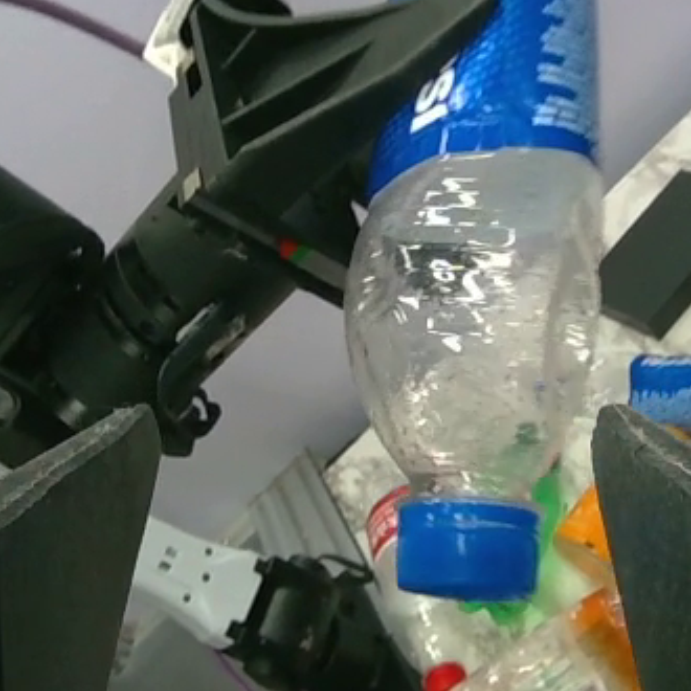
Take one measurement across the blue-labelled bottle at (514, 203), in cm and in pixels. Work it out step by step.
Real span ≈ 5.5 cm
Opposite edges: (371, 195), (599, 208)
Span in pixels = √((599 − 371)² + (208 − 195)²) = 228 px
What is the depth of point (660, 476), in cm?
10.7
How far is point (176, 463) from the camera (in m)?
0.865
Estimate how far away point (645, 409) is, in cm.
61.5
